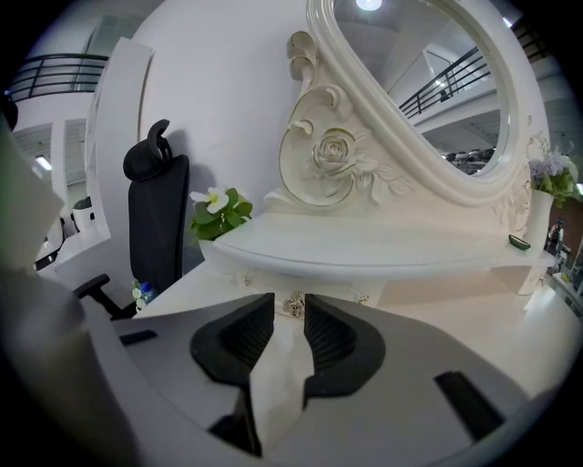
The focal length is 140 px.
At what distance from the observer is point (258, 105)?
0.248 metres

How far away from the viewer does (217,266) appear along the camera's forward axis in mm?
212

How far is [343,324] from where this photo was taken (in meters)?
0.063

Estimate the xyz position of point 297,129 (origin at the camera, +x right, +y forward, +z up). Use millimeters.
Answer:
(8, 177, 146)

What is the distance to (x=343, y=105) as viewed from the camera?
0.148m

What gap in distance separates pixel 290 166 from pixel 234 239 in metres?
0.136

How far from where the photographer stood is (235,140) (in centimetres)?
29.4

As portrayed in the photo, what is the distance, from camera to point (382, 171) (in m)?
0.170

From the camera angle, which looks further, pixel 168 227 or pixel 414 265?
pixel 168 227

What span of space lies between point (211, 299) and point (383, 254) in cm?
22.0

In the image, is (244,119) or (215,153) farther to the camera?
(215,153)

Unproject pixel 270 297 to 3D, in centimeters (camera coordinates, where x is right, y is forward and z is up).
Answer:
(-1.7, 9.9, -5.3)

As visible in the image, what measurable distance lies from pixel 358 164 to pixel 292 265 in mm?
168

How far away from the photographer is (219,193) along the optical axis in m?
0.172

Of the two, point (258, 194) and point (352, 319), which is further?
point (258, 194)

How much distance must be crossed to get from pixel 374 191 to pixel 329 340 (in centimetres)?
19.6

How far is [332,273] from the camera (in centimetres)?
9.5

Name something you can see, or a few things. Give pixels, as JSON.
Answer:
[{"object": "oval mirror", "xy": [427, 82]}, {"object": "metal knob", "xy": [293, 306]}]
